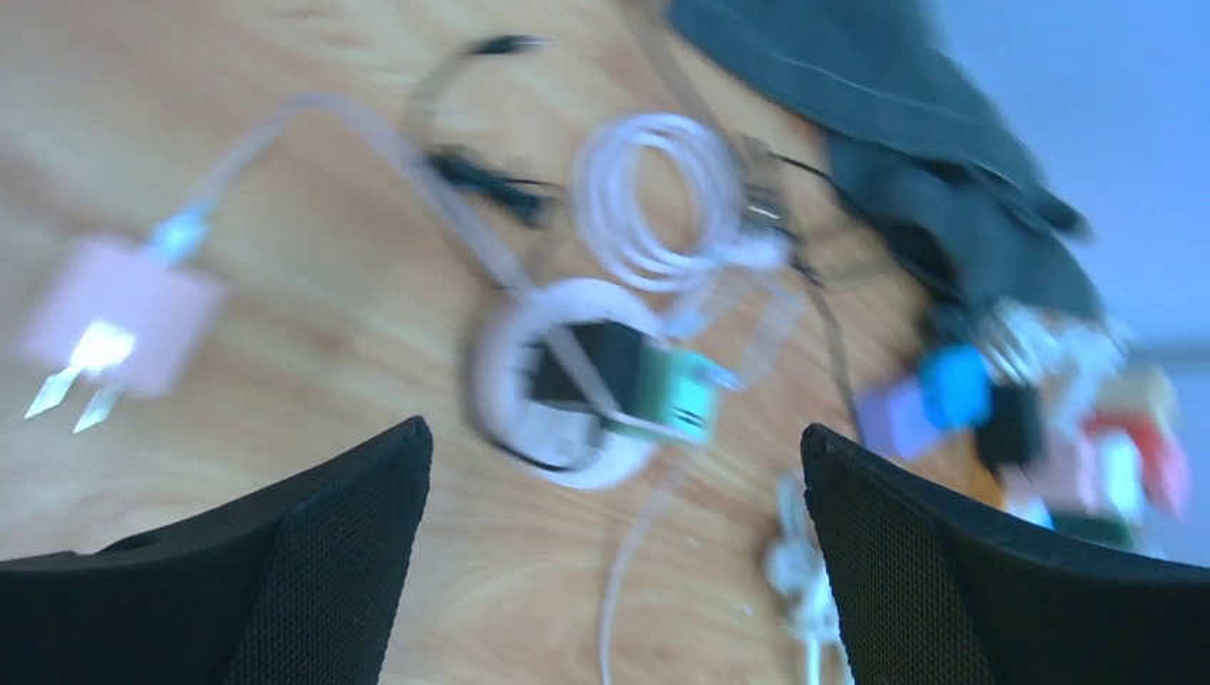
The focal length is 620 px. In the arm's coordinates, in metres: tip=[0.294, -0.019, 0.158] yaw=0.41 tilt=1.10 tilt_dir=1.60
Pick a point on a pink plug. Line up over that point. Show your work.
Pink plug: at (119, 324)
Spot straight below the gripper: (413, 415)
Gap right in the picture ≈ -0.104 m
Gap up in the picture ≈ 0.028 m
Picture right, in the arm's axes = (cos(yaw), sin(yaw)) = (cos(0.41), sin(0.41)) = (0.917, 0.399)
Picture up, in the arm's axes = (-sin(yaw), cos(yaw)) = (-0.399, 0.917)
Move = gap right * picture right + gap up * picture up = -0.104 * (0.917, 0.399) + 0.028 * (-0.399, 0.917) = (-0.107, -0.016) m
New position = tip + move = (0.294, -0.019) + (-0.107, -0.016) = (0.187, -0.035) m
Length of the move = sqrt((-0.107)^2 + (-0.016)^2) = 0.108 m
Lined up to begin with (within 0.02 m)? 0.108 >= 0.02, so no
